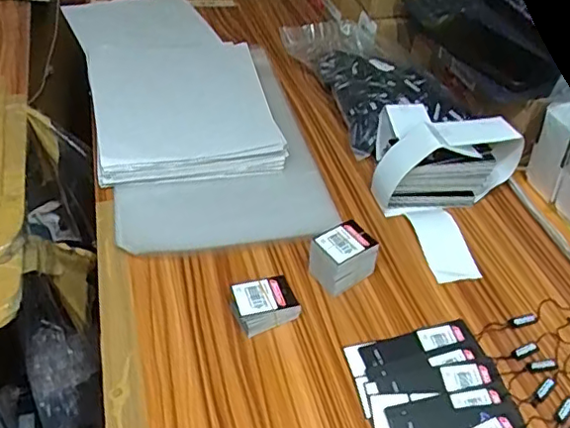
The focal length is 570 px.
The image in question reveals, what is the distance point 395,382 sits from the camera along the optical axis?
0.469 meters

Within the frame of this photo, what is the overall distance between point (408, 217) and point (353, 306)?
0.147m

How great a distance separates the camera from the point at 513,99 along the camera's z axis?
647 millimetres

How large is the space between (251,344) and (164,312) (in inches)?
3.29

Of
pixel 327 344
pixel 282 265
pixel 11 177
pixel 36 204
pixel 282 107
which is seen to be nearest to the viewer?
pixel 327 344

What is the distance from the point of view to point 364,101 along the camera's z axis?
706mm

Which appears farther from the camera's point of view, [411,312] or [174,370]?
[411,312]

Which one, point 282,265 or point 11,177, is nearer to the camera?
point 282,265

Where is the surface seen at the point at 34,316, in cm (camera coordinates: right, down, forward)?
(-28.3, 11.6, 64.3)

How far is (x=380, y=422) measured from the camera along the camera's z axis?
0.446 metres

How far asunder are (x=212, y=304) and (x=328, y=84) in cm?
38.5

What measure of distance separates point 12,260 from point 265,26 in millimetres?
606

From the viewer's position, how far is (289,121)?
28.38 inches

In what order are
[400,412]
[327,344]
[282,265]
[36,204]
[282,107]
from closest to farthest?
[400,412]
[327,344]
[282,265]
[282,107]
[36,204]

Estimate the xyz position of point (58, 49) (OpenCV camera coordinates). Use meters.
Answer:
(-0.489, -0.356, 1.231)

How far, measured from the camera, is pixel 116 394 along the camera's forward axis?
450 mm

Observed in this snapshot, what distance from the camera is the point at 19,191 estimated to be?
1.974 feet

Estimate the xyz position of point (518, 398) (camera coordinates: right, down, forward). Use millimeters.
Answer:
(194, 154, 474)

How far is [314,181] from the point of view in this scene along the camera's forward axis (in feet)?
2.179

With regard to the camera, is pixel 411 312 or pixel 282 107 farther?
pixel 282 107

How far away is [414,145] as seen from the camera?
595 millimetres

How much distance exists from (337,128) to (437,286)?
0.891 feet

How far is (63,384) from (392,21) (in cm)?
66.5
